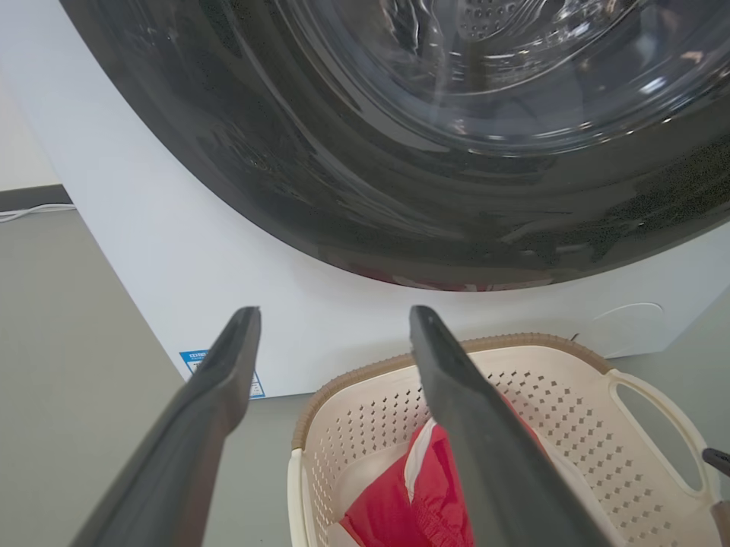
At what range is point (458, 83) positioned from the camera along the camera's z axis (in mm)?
246

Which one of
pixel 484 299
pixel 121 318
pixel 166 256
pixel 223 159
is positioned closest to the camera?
pixel 223 159

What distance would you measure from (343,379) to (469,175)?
208 mm

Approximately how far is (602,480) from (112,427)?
568 mm

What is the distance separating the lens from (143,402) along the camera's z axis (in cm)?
47.9

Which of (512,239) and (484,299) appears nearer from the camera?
(512,239)

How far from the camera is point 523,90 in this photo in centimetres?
25.3

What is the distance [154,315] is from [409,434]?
0.959 ft

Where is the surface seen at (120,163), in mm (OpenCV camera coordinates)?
(-149, -67, 219)

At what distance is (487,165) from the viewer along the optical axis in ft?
0.853

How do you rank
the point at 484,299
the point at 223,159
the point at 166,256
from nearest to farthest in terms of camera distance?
the point at 223,159 → the point at 166,256 → the point at 484,299

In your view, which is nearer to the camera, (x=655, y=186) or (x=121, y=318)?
(x=655, y=186)

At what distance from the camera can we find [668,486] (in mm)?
306

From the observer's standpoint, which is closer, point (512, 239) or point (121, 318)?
point (512, 239)

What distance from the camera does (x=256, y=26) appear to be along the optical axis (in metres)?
0.188

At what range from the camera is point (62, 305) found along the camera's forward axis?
59.4 centimetres

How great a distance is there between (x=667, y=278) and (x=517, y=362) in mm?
196

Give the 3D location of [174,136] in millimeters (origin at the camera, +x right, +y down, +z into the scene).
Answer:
(-100, -72, 191)

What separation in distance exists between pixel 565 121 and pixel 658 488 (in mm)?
312

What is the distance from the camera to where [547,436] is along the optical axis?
409mm

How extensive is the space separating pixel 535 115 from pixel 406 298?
0.583 feet

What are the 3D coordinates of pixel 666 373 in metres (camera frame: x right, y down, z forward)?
(0.416, 0.138, 0.524)

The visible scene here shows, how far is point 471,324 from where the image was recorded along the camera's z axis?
40.5 cm
